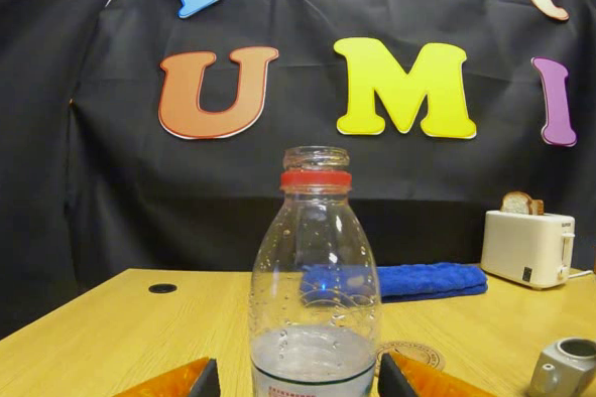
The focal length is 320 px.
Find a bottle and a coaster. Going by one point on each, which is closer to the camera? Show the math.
Bottle: pixel (315, 280), depth: about 11.4 cm
Coaster: pixel (422, 353), depth: about 30.4 cm
Compare the depths: 11.4 < 30.4
Answer: bottle
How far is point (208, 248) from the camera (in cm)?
70.7
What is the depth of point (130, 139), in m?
0.671
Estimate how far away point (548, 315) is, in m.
0.363
